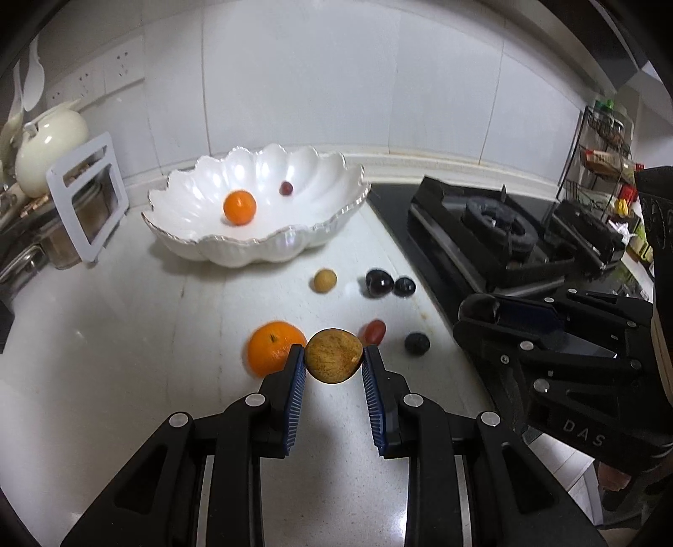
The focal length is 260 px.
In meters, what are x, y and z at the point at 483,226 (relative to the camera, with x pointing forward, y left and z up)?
(0.284, -0.190, 0.076)

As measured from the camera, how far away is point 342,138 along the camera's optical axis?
0.426 meters

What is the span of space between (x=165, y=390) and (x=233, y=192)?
0.785 feet

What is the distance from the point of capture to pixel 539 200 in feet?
1.734

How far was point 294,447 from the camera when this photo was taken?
0.153 metres

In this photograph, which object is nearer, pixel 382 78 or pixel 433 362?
pixel 433 362

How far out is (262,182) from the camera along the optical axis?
39.0 centimetres

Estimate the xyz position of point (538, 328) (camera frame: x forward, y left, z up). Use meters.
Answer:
(0.119, -0.125, -0.026)

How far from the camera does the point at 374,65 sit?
0.324 meters

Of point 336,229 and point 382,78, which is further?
point 382,78

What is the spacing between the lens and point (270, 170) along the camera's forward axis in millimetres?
393

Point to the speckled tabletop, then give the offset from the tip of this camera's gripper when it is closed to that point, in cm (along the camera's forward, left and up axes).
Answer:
(126,358), offset (5.0, 19.7, -3.5)

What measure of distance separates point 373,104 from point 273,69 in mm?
190

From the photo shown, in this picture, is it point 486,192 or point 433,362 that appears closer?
point 433,362

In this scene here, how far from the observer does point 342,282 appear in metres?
0.268

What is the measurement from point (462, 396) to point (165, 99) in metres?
0.573

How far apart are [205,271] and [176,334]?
8.6 centimetres

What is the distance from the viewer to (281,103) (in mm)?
353
